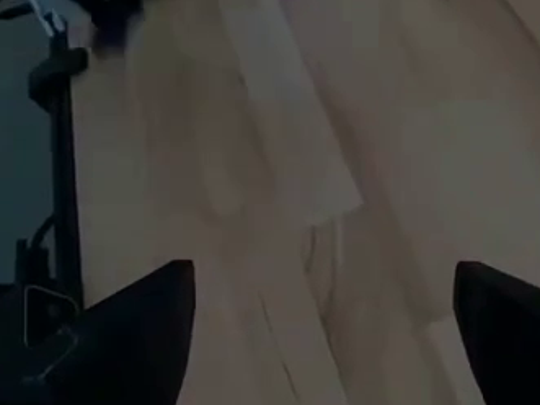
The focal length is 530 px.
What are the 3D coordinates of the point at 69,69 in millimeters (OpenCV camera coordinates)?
(-181, -120, 475)

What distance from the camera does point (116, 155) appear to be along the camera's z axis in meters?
0.407

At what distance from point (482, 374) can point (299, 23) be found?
1.147 feet

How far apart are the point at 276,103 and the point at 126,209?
13.1 centimetres

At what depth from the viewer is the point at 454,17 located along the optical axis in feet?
1.162

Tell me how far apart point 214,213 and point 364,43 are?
15.9cm

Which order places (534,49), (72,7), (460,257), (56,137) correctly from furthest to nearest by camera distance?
(72,7) → (56,137) → (534,49) → (460,257)

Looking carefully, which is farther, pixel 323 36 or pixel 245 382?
pixel 323 36

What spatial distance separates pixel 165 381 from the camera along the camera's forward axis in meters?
0.088

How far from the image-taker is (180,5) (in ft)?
1.520

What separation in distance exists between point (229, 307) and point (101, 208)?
135 mm

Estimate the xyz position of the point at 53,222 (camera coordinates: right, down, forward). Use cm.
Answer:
(-16.2, 1.5, 39.8)

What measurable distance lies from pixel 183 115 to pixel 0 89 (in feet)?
0.805

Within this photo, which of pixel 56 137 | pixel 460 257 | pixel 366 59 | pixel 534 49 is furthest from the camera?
pixel 56 137

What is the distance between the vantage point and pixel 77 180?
1.349 feet

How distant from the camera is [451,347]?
0.871ft

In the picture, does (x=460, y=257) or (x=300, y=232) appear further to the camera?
(x=300, y=232)

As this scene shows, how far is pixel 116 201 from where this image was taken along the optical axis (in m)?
0.387

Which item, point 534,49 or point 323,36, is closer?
point 534,49

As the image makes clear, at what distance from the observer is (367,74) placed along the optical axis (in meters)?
0.358

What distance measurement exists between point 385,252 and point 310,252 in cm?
4.4

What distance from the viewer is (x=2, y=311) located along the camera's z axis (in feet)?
1.012

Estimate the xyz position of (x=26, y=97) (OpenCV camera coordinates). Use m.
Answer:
(-0.233, -0.101, 0.507)
